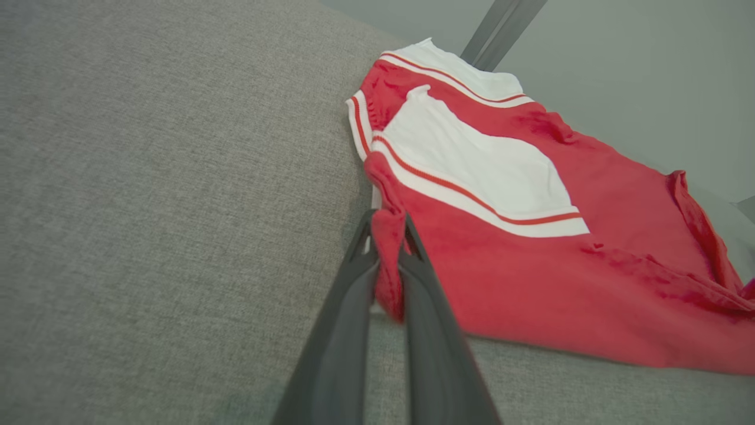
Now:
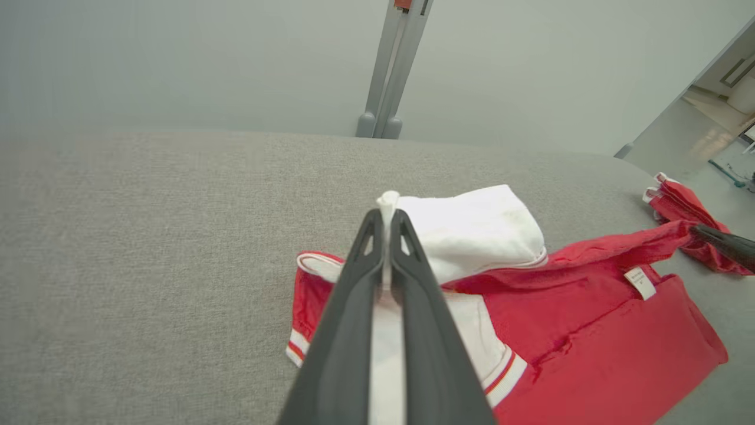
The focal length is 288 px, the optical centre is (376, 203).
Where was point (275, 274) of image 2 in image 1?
[330, 146]
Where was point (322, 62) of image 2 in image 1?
out of view
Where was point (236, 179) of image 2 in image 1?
[316, 38]
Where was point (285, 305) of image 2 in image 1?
[331, 184]
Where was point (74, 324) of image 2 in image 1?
[78, 104]
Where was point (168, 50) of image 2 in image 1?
out of view
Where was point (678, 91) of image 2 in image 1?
out of view
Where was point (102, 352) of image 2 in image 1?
[96, 145]
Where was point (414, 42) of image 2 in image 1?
out of view
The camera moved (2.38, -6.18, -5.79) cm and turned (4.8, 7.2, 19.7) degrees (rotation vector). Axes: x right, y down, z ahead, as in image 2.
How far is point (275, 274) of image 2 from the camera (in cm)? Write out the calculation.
In image 1: (330, 146)
Lens distortion: small
Without the rotation = (330, 146) rotated by (-4.8, -7.2, -19.7) degrees = (280, 194)
Shift in y = 194 - 274 = -80 px
Pixels from centre = 194 - 203 = -9 px
Depth = (focal length * move down - pixels from centre * move ahead) / shift = (288 * (-6.18) - (-9) * (-5.79)) / (-80) = (-1779.84 - 52.11) / (-80) = -1831.95 / (-80) = 22.9 cm
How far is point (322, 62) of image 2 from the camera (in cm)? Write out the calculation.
In image 1: out of view, so can't triangulate
Depth: about 57.9 cm
